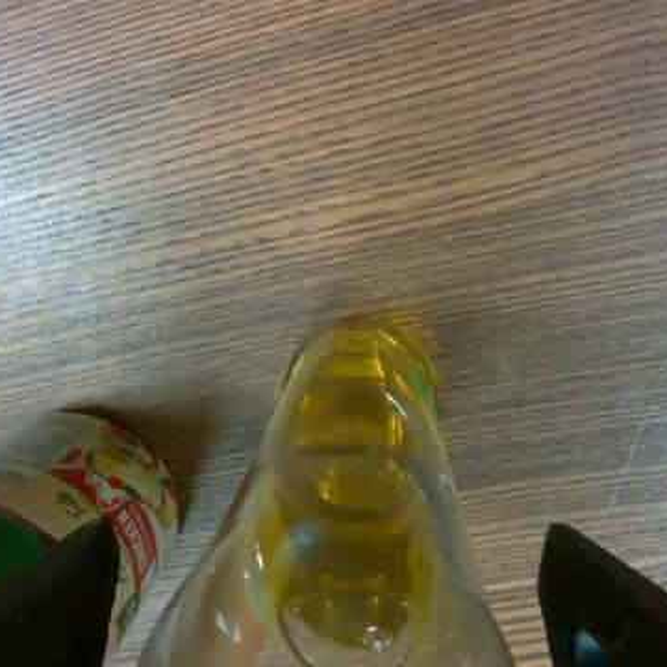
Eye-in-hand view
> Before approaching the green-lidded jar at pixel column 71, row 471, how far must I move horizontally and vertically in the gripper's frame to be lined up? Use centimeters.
Left: 6.8 centimeters, down: 2.8 centimeters
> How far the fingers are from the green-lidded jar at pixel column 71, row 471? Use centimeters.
Around 9.3 centimeters
